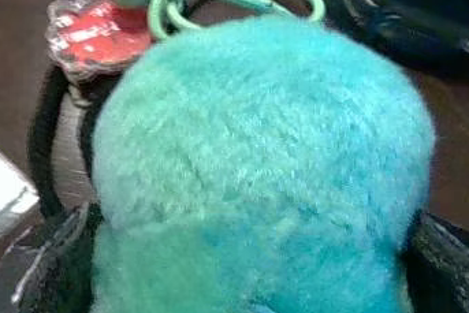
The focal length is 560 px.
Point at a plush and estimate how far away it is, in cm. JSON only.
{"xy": [263, 146], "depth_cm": 8.2}
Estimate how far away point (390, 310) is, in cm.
8.4
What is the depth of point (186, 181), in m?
0.082
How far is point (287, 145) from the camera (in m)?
0.082
